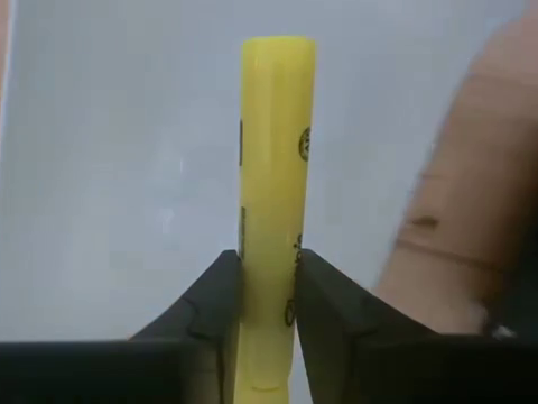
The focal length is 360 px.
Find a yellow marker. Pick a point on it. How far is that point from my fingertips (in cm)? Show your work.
Where the fingertips would meet: at (265, 265), depth ≈ 10.9 cm
Yellow marker: at (277, 56), depth ≈ 7.3 cm
Forward = object depth - fingertip depth = 7.3 - 10.9 = -3.6 cm
Right of the fingertips ≈ -0.1 cm
Down from the fingertips ≈ -4.8 cm
Straight-line distance = √(forward² + right² + down²) = √((-3.6)² + (-0.1)² + (-4.8)²) = 6.0 cm
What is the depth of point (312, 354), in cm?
8.3
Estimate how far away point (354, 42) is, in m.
0.168
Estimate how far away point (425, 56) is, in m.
0.166
